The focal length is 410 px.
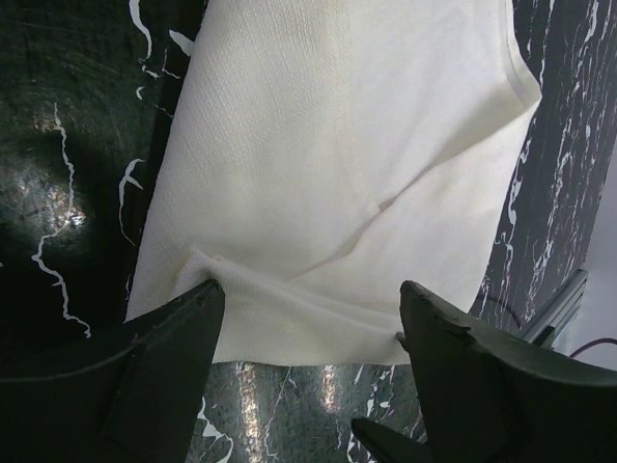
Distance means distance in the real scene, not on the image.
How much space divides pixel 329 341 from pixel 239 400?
0.159 ft

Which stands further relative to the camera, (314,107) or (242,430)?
(242,430)

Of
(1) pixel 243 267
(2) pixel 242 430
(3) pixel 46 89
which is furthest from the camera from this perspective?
(2) pixel 242 430

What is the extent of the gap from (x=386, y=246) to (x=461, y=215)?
3.01 inches

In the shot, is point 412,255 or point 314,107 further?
point 412,255

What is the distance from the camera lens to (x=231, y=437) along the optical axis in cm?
18.3

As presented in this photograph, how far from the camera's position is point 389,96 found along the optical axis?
19.4cm

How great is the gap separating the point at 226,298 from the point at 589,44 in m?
0.465

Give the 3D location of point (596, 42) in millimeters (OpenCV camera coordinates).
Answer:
(307, -202, 426)

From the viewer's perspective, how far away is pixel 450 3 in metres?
0.212

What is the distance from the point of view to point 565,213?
0.514 metres

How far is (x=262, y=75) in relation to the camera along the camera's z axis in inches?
5.52

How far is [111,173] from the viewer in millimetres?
120

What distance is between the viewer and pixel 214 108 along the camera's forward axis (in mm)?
131

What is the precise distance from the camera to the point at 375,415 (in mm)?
278

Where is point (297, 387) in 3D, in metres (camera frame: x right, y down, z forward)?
(-0.006, 0.081, 0.209)

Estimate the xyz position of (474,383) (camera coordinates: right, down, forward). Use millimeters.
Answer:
(34, 31, 82)

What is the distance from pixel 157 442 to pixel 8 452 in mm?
47

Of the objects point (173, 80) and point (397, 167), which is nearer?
point (173, 80)

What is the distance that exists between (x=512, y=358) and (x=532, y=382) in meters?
0.016

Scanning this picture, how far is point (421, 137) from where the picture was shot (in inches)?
8.62

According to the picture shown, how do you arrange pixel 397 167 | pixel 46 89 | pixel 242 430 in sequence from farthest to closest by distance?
pixel 397 167 → pixel 242 430 → pixel 46 89

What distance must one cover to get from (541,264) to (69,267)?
52.1 centimetres
